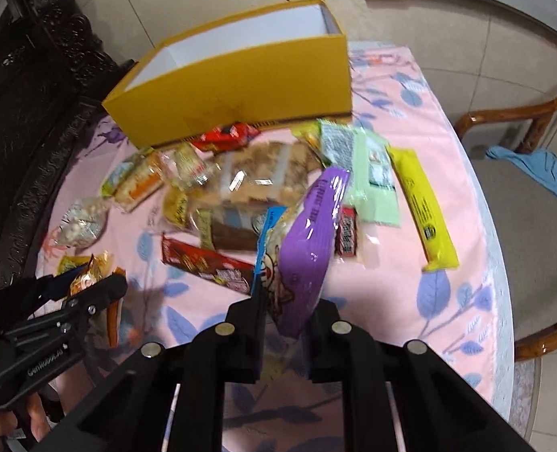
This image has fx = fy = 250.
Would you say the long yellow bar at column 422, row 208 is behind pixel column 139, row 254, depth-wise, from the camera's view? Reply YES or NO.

NO.

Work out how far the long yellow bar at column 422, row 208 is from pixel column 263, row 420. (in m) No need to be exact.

~0.22m

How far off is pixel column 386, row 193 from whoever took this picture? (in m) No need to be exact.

Roughly 0.21m.

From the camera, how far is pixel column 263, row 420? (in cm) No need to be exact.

Close to 15cm.

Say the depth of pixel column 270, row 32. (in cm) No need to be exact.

I'd say 34cm.

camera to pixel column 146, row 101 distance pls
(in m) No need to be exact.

It's 0.25m away.

